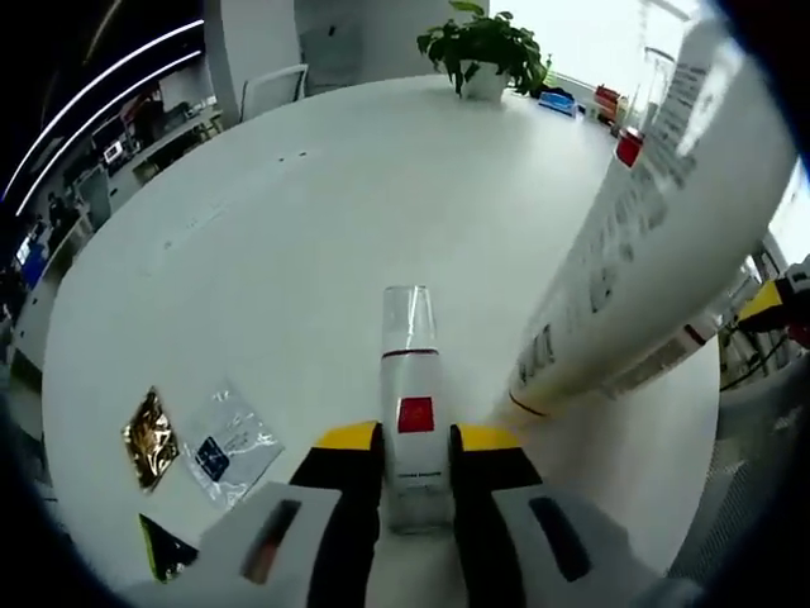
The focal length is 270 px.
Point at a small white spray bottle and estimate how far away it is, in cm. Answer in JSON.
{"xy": [415, 418], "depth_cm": 10.2}
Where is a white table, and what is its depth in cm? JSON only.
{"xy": [317, 190], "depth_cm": 26.0}
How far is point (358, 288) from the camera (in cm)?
18.1
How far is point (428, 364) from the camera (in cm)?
11.7
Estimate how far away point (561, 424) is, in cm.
12.4
